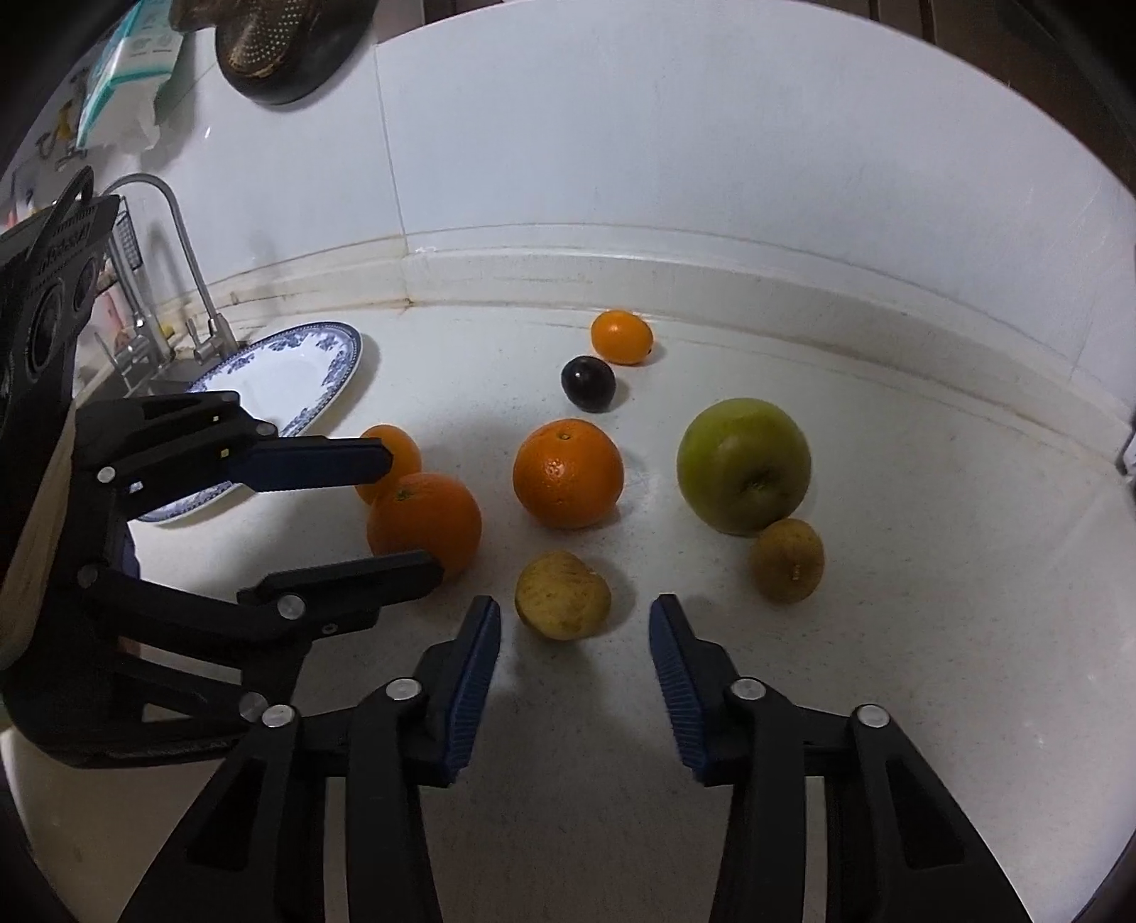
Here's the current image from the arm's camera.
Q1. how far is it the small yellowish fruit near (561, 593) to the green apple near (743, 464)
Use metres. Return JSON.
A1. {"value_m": 0.069}

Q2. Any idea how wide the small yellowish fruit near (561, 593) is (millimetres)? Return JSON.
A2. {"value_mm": 29}

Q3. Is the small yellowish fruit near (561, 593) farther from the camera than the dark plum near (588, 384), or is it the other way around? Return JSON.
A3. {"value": "dark plum"}

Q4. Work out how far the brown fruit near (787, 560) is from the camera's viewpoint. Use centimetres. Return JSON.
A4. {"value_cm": 12.5}

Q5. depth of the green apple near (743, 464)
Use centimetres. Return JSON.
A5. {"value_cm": 13.3}

